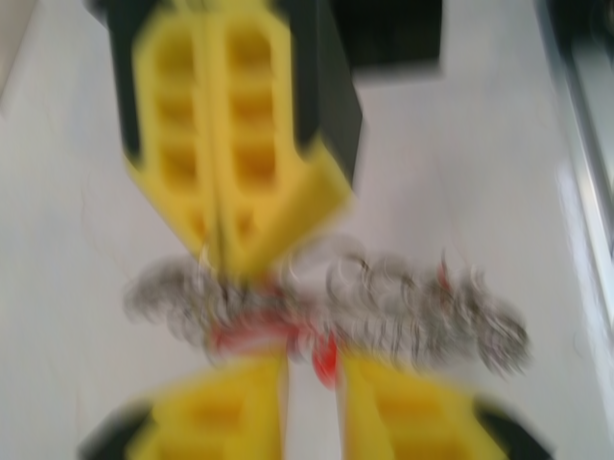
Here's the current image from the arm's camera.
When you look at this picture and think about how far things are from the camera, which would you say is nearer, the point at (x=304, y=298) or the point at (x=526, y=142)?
point at (x=304, y=298)

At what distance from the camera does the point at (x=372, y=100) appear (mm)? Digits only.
342

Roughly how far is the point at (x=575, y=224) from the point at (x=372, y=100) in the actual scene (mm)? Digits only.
190

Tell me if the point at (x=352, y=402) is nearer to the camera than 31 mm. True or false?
false

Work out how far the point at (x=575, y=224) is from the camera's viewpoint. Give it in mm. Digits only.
255

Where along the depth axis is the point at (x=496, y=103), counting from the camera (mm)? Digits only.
303

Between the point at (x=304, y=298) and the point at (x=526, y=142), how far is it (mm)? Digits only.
260

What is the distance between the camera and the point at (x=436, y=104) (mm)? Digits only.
320

